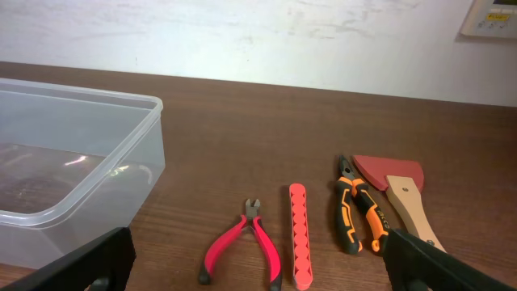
- So is the wooden-handled scraper at (393, 175) left of the fingers, or right of them? Reply in plain English.
- Right for the wooden-handled scraper at (393, 175).
- Would the hand remain short of the wooden-handled scraper at (393, 175) following a 57 cm forward move along its axis? Answer yes or no.
- no
